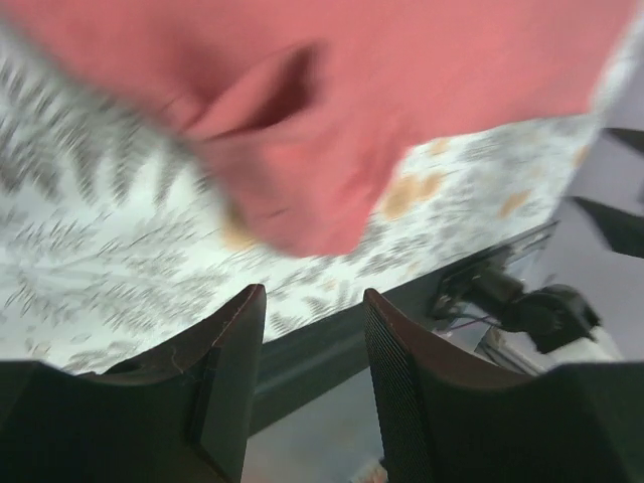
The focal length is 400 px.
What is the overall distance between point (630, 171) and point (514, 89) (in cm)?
42.7

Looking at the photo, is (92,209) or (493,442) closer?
(493,442)

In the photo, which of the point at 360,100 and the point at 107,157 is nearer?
the point at 107,157

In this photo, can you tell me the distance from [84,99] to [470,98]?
278 millimetres

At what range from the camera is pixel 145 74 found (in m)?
0.152

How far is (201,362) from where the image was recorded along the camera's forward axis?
3.00 inches

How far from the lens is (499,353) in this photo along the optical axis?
0.823 m

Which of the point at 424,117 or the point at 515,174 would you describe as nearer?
the point at 424,117

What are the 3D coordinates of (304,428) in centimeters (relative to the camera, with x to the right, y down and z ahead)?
(-1.1, 20.9, 44.9)

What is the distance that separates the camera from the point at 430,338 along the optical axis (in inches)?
3.62

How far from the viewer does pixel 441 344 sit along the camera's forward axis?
89 mm

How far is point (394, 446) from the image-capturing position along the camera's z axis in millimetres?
83

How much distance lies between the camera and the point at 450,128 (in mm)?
317

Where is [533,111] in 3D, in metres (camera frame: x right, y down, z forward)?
(0.226, -0.138, 0.401)

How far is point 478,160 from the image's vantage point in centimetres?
38.6

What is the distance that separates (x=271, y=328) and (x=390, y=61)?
7.93 inches

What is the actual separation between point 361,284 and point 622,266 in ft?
1.900

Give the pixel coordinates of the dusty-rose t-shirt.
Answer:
(332, 101)
